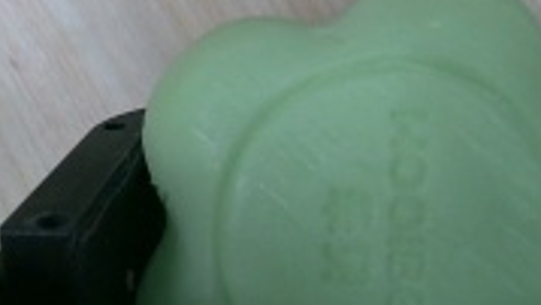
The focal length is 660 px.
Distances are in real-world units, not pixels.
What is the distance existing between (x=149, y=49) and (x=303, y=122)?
0.065 metres

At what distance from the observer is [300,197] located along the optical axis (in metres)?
0.069

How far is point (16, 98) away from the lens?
129 mm

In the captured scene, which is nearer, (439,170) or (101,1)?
(439,170)

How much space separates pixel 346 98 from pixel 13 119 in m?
0.084

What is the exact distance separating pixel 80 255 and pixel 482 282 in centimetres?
4.1

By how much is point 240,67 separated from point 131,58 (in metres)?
0.059

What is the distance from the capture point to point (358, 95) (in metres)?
0.067

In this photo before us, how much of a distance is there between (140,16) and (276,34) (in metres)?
0.059

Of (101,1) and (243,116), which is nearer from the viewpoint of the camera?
(243,116)

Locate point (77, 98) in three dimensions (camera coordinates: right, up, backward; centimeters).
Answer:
(-3.7, 1.1, -12.8)

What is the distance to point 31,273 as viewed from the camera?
68 millimetres

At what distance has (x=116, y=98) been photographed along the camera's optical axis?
127mm

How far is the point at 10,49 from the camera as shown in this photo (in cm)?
12.8

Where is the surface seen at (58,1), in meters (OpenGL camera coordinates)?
(-0.040, 0.029, -0.126)

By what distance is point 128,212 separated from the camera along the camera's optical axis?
78 mm

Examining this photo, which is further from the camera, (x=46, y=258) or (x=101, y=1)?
(x=101, y=1)

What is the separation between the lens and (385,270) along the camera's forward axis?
68 mm

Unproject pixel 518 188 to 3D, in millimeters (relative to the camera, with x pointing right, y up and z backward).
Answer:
(26, -4, -67)

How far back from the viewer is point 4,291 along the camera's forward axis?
0.229 feet
